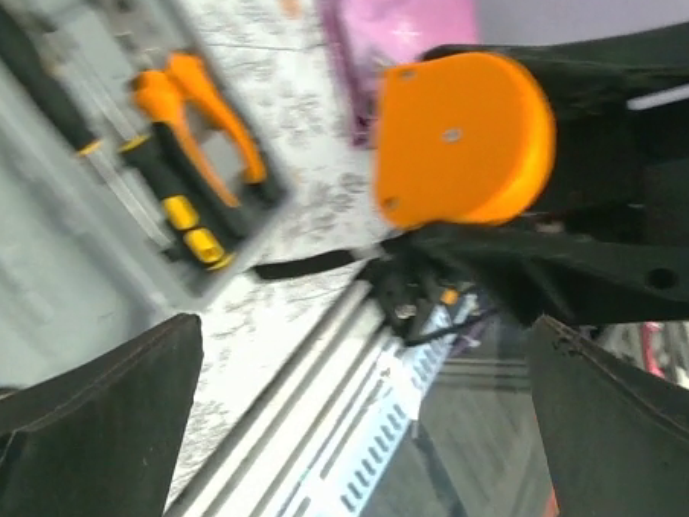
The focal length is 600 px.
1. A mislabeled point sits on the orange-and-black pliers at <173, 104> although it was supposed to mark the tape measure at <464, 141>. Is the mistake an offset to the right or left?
Left.
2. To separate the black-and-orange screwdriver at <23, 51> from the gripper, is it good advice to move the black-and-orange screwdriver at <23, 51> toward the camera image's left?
Yes.
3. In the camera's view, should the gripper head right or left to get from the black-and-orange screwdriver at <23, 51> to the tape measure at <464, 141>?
Right.
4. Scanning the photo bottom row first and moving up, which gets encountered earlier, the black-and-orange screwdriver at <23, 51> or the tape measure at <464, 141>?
The tape measure.
